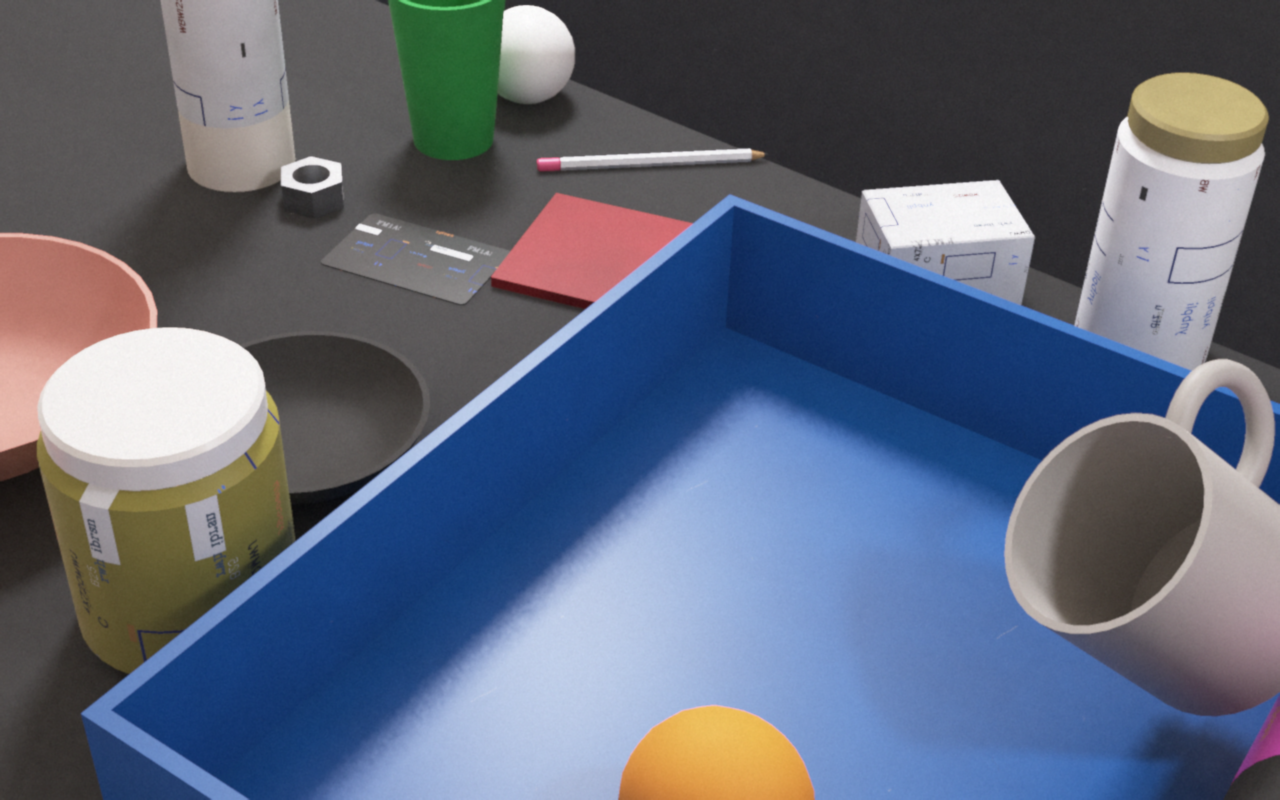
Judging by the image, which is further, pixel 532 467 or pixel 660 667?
pixel 532 467

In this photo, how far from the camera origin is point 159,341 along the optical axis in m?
0.67

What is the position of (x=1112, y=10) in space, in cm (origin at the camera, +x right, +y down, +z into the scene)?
(28.3, -23.3, 105.0)

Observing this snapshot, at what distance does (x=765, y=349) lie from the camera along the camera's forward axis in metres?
0.86

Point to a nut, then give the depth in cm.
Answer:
(312, 187), 94.2 cm

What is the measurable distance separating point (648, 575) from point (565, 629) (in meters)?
0.05

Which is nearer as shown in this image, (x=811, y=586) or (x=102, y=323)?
(x=811, y=586)

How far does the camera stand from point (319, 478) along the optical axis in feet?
2.55

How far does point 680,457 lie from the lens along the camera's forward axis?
2.617 ft

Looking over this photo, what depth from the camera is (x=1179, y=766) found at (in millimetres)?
665

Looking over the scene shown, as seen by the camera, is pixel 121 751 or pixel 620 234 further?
pixel 620 234

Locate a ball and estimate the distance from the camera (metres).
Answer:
[534,55], 1.014 metres

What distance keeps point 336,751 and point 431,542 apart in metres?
0.10

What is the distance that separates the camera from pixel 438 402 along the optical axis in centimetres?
82.9

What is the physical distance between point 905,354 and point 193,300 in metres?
0.36

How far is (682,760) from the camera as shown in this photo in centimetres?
57.8

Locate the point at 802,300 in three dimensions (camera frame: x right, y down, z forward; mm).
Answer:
(78, -47, 837)

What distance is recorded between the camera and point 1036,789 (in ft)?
2.15

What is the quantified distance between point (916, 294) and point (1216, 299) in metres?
0.15
